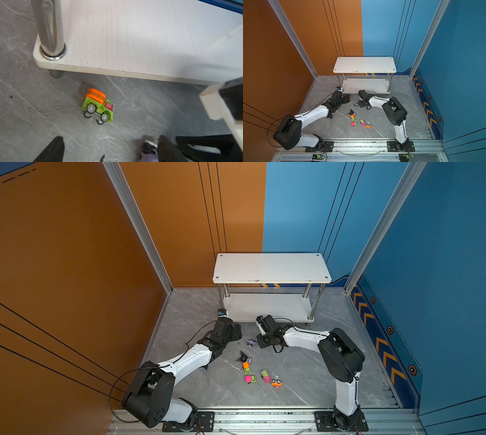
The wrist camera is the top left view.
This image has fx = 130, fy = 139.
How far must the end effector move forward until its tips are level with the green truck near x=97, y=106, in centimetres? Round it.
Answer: 9 centimetres
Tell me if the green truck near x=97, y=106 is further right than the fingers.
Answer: No
